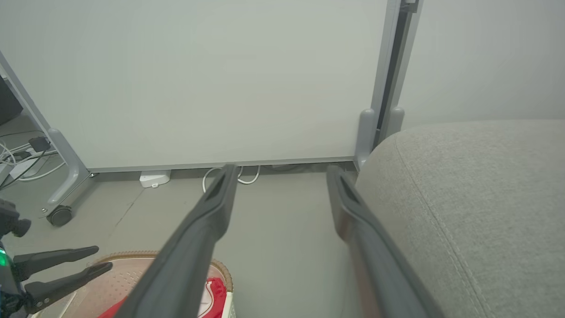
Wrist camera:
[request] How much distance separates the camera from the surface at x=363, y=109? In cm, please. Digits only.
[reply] 62.4
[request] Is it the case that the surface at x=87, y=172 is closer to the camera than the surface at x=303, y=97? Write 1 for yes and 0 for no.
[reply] 0
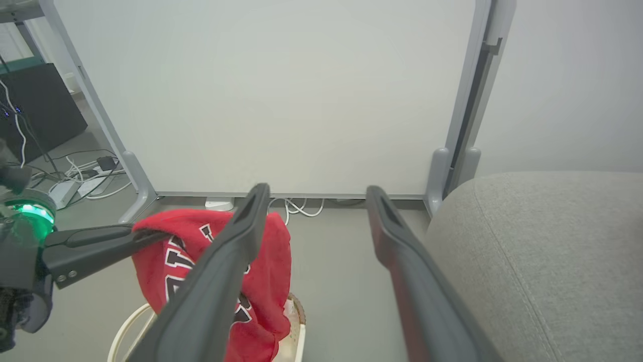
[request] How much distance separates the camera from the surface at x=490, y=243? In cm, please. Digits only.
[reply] 28.8
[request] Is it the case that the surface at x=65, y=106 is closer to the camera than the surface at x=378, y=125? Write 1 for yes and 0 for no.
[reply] 0
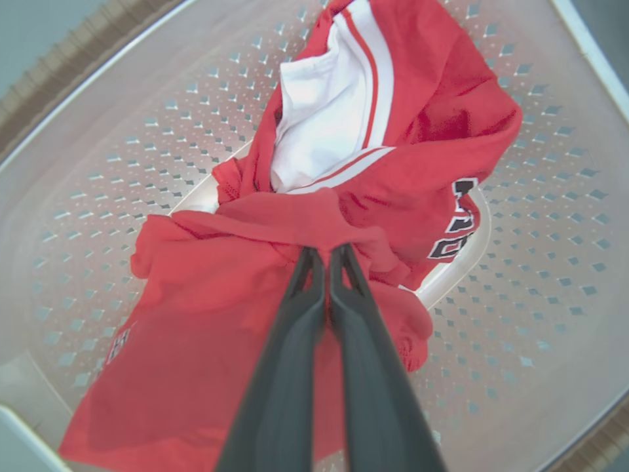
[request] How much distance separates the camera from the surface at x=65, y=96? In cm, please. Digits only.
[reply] 11.8
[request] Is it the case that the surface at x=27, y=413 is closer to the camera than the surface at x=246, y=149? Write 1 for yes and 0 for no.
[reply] 1
